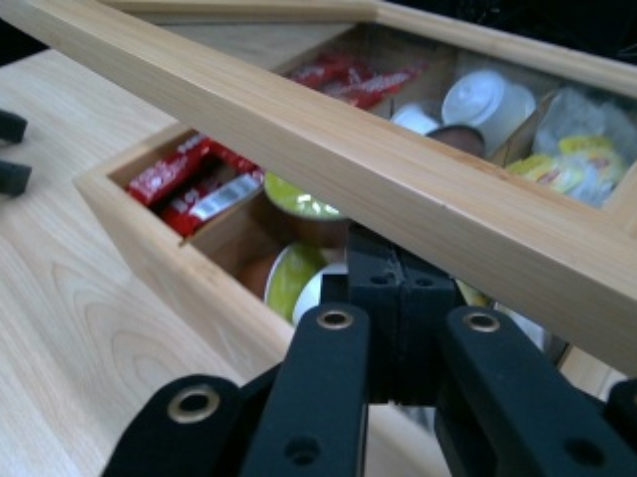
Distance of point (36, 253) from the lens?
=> ~29.1 cm
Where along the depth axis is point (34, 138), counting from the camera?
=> ~38.7 cm
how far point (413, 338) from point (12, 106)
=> ~48.8 cm
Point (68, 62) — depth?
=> ~48.4 cm
